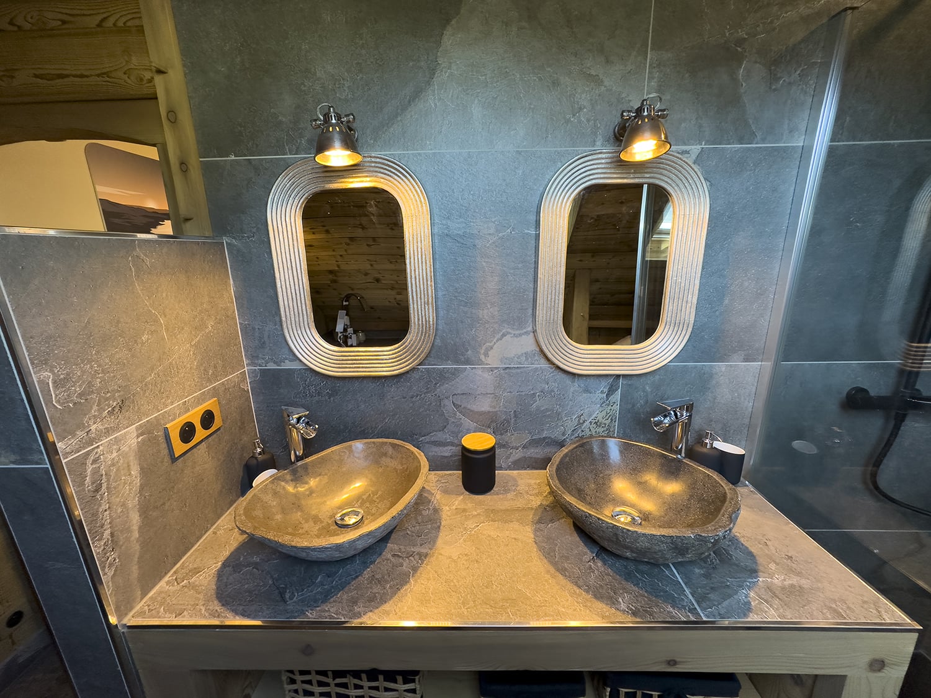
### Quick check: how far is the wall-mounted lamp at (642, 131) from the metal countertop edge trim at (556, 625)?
0.999 m

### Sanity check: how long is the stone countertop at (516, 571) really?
1.547 m

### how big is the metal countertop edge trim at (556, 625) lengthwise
1.500 m

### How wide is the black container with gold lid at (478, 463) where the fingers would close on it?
0.085 m

